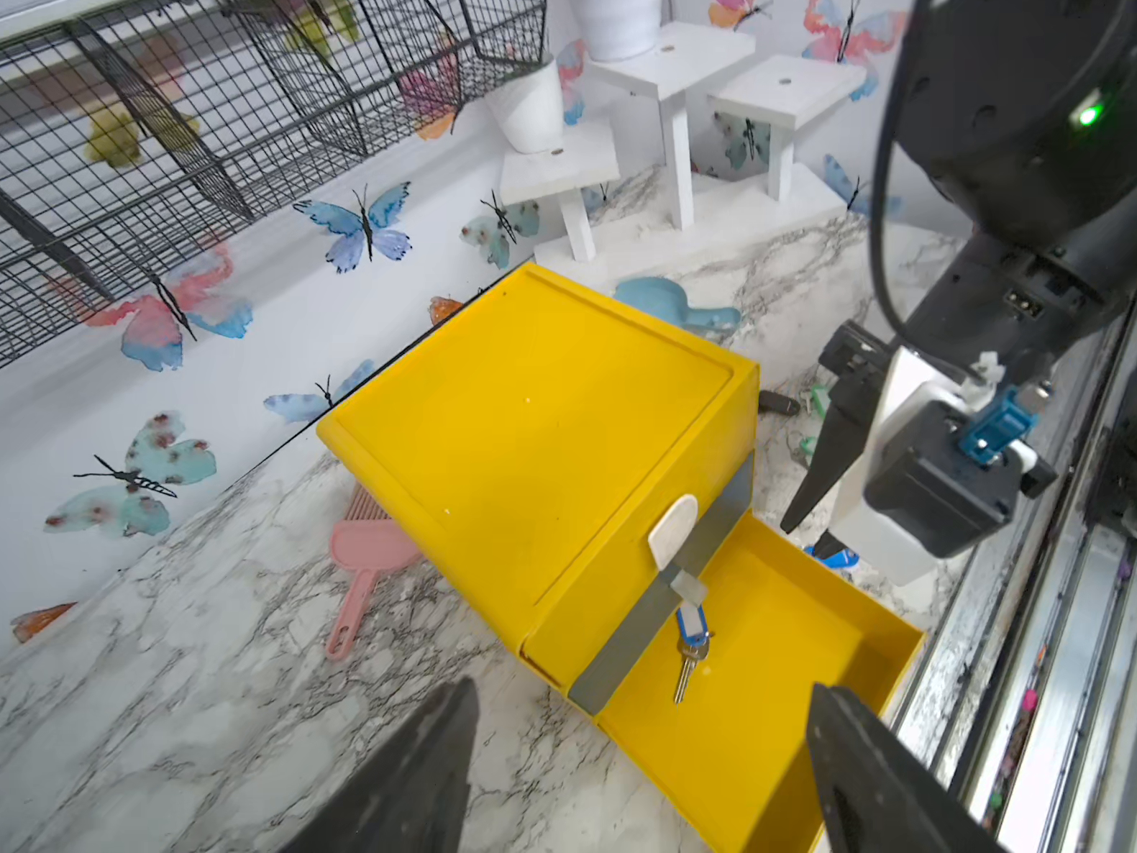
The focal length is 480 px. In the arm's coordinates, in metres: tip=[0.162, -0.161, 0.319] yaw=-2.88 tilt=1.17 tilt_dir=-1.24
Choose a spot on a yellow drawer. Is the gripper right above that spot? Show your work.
Yellow drawer: at (537, 431)
Going straight down, the gripper lands at: (711, 816)
Error right in the image ≈ -0.070 m
Error up in the image ≈ 0.147 m
Image right, in the arm's axes = (cos(yaw), sin(yaw)) = (cos(-2.88), sin(-2.88)) = (-0.966, -0.259)
Image up, in the arm's axes = (-sin(yaw), cos(yaw)) = (0.259, -0.966)
Move = error right * image right + error up * image up = -0.070 * (-0.966, -0.259) + 0.147 * (0.259, -0.966) = (0.106, -0.124) m
Target = tip + move = (0.162, -0.161) + (0.106, -0.124) = (0.268, -0.285) m
Length of the move = sqrt(0.106^2 + (-0.124)^2) = 0.163 m
Lined up (within 0.02 m)? 0.163 >= 0.02, so no
